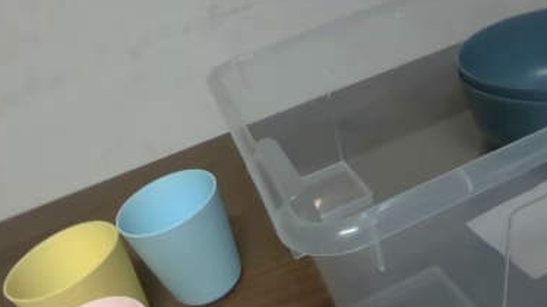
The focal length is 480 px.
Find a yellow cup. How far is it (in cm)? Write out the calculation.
Location: (60, 269)
Edge pixels: (6, 280), (129, 261)
Apparent span = √((129 − 6)² + (280 − 261)²) = 124 px
Physical span ≈ 8.1 cm
Distance from the camera = focal length × physical span ÷ apparent span = 480 × 8.1 ÷ 124 = 31.4 cm
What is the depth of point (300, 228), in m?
0.183
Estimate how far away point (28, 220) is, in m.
0.574
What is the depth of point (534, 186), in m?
0.206
